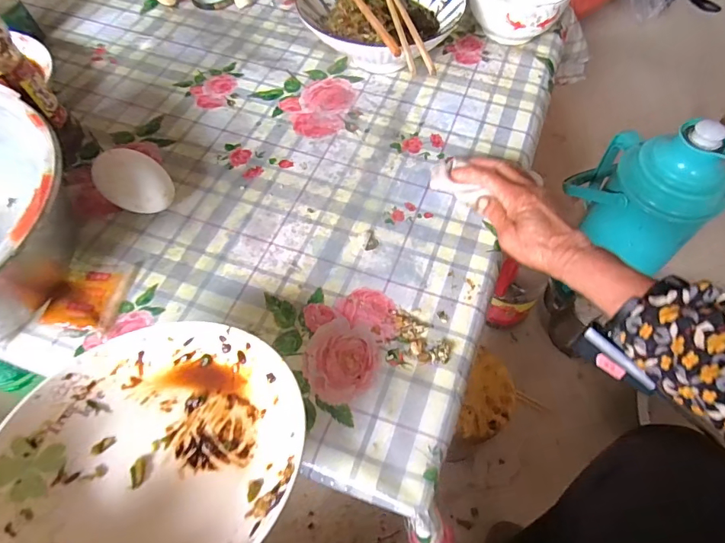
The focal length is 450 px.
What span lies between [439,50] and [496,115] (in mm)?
129

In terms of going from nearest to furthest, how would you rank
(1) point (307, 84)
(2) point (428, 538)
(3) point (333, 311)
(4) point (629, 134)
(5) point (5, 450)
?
(5) point (5, 450), (2) point (428, 538), (3) point (333, 311), (1) point (307, 84), (4) point (629, 134)

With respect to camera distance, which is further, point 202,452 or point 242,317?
point 242,317

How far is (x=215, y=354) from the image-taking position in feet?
1.10

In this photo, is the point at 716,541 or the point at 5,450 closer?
the point at 5,450

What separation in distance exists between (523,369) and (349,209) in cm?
49.0

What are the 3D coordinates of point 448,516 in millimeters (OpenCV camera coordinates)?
(130, 366, 653)

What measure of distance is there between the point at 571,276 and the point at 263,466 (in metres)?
0.27

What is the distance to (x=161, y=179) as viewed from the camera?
1.388 ft

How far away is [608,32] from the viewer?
1.28 metres

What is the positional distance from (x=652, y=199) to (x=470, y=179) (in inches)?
13.72

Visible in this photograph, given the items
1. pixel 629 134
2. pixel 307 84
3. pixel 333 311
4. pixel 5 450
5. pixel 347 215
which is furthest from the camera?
pixel 629 134

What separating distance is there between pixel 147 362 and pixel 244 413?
8.3 cm

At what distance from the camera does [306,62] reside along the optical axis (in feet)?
1.85

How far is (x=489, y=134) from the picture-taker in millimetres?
489

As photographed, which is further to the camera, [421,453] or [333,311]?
[333,311]

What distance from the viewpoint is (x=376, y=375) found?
35.7cm

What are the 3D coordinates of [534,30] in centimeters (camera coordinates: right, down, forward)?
(20.9, -29.2, 52.4)

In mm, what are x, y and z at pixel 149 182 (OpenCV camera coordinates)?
(-188, -80, 417)

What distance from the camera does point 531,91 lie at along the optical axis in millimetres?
520

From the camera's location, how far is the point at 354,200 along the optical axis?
450 millimetres

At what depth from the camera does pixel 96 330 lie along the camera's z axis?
1.271 ft

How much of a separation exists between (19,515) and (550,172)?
3.621ft
